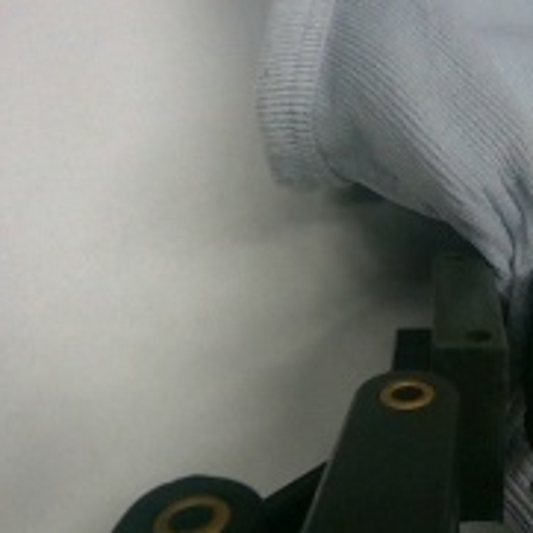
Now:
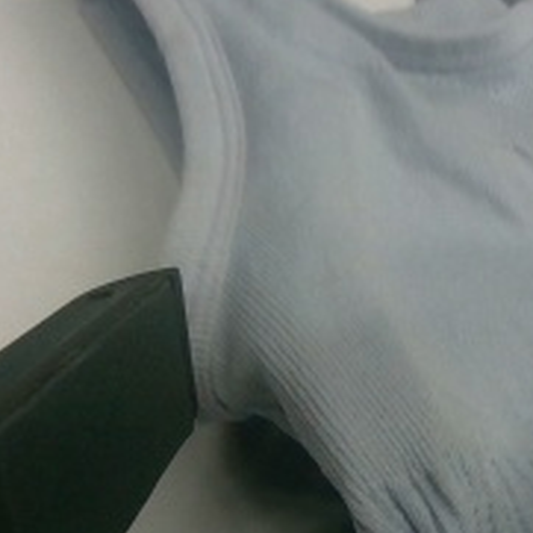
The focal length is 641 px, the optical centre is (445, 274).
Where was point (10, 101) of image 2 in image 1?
[120, 53]
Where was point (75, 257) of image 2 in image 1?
[208, 218]
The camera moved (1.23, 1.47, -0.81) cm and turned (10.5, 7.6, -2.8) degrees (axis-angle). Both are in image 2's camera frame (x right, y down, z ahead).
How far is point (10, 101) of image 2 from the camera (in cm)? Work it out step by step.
Same point in image 1: (120, 53)
Lens distortion: small
Without the rotation = (120, 53) rotated by (-10.5, -7.6, 2.8) degrees = (33, 148)
Disparity in y = 148 - 101 = 47 px
Pixels from centre = 148 - 274 = -126 px
Depth = (focal length * move down - pixels from centre * move ahead) / disparity = (641 * 1.47 - (-126) * (-0.81)) / 47 = (942.27 - 102.06) / 47 = 840.21 / 47 = 17.9 cm
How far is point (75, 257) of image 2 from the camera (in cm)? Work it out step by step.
Same point in image 1: (208, 218)
Lens distortion: small
Without the rotation = (208, 218) rotated by (-10.5, -7.6, 2.8) degrees = (106, 322)
Disparity in y = 322 - 257 = 65 px
Pixels from centre = 322 - 274 = 48 px
Depth = (focal length * move down - pixels from centre * move ahead) / disparity = (641 * 1.47 - 48 * (-0.81)) / 65 = (942.27 - (-38.88)) / 65 = 981.15 / 65 = 15.1 cm
